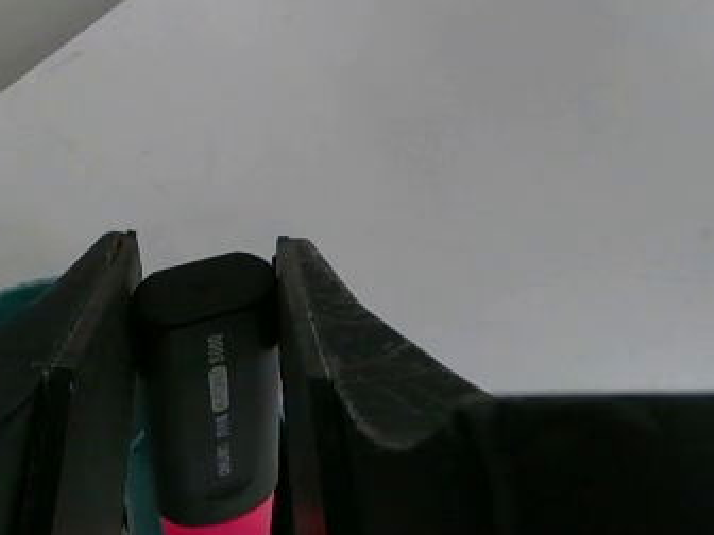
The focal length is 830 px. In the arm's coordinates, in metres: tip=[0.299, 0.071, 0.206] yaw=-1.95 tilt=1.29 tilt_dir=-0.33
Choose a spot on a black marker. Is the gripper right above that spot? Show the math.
Black marker: pixel (207, 408)
Going straight down, the gripper lands at: (310, 391)
Error right in the picture ≈ -0.001 m
Error up in the picture ≈ -0.026 m
Picture right, in the arm's axes = (cos(yaw), sin(yaw)) = (cos(-1.95), sin(-1.95)) = (-0.370, -0.929)
Picture up, in the arm's axes = (-sin(yaw), cos(yaw)) = (0.929, -0.370)
Move = error right × picture right + error up × picture up = -0.001 × (-0.370, -0.929) + (-0.026) × (0.929, -0.370) = (-0.024, 0.011) m
New position = tip + move = (0.299, 0.071) + (-0.024, 0.011) = (0.275, 0.082) m
Length of the move = √((-0.024)² + 0.011²) = 0.026 m
Lined up (within 0.02 m)? 0.026 ≥ 0.02, so no
